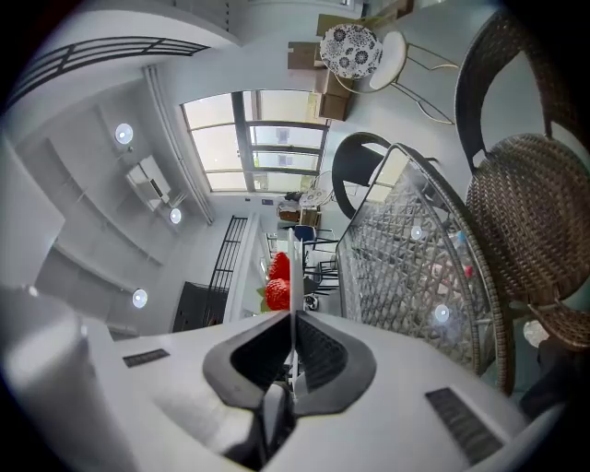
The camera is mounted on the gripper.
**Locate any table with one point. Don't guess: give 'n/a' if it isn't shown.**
(406, 240)

